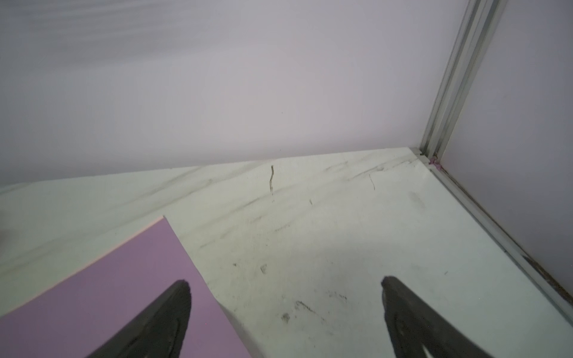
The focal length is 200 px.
Prompt: Let me know the depth of pixel column 244, row 137. Reply in plain English.
Response: The camera's distance to pixel column 244, row 137 comes out to 412 millimeters.

Prompt: In this picture, how far from the camera is pixel column 376, row 140? Reply in plain English.
Response: The distance between the lens and pixel column 376, row 140 is 421 millimeters.

Prompt: From where the camera stands, is pixel column 226, row 256 or pixel column 373, row 152 closer? Reply in plain English.
Response: Of pixel column 226, row 256 and pixel column 373, row 152, the camera is closer to pixel column 226, row 256.

Prompt: Between the flat lilac paper at column 108, row 294 and pixel column 383, row 332, which is nearer the lens? Reply in plain English.
Response: In this photo, of pixel column 383, row 332 and the flat lilac paper at column 108, row 294, the one closer to the camera is pixel column 383, row 332.

Prompt: What's the camera's distance to pixel column 514, row 247? Reply in plain English.
Response: Along the camera's viewing axis, pixel column 514, row 247 is 277 millimeters out.

Prompt: Please estimate how far pixel column 226, row 256 lies from the flat lilac paper at column 108, row 294. Reply in plain English.
Response: Pixel column 226, row 256 and the flat lilac paper at column 108, row 294 are 136 millimeters apart.

Prompt: I'd like the distance from the camera to pixel column 116, row 240. Reply in plain English.
Response: From the viewpoint of this photo, pixel column 116, row 240 is 294 millimeters away.

Prompt: What distance separates pixel column 116, row 240 from pixel column 244, row 137? Reply in plain English.
Response: Straight-line distance, pixel column 116, row 240 to pixel column 244, row 137: 258 millimeters.

